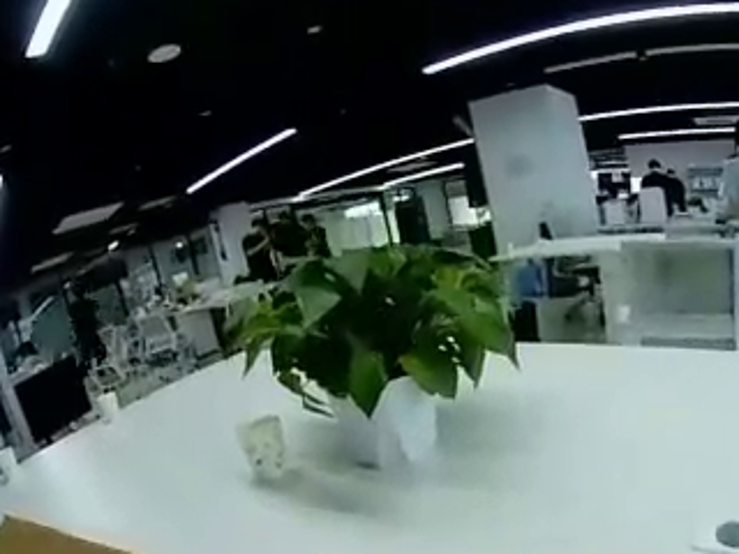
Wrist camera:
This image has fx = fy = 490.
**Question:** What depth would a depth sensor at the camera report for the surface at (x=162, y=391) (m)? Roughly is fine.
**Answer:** Approx. 1.5 m.

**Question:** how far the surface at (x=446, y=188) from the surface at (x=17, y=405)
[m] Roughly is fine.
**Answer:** Approx. 5.2 m.

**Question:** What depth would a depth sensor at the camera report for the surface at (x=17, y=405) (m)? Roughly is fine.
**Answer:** Approx. 1.5 m.

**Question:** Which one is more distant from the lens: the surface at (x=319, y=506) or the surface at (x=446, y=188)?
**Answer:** The surface at (x=446, y=188).

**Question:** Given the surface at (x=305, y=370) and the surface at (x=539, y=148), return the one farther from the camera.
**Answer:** The surface at (x=539, y=148).

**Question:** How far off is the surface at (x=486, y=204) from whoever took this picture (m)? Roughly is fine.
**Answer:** Approx. 5.6 m.

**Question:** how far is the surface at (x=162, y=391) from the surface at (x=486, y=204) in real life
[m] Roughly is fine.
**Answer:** Approx. 4.8 m.

